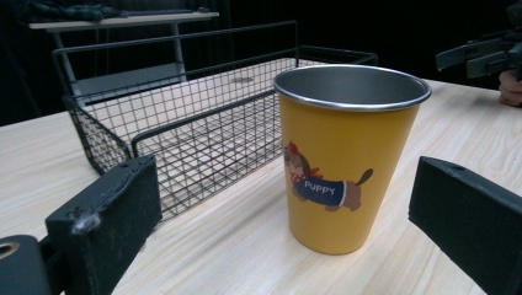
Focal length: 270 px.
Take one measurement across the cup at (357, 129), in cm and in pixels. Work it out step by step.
Physical size ~ 11.9 cm
Edge pixels: (350, 64), (369, 233)
Apparent size = sqrt((369 - 350)**2 + (233 - 64)**2) = 170 px
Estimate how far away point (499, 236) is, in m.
0.063
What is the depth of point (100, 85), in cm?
177.1
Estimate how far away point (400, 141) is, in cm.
13.8
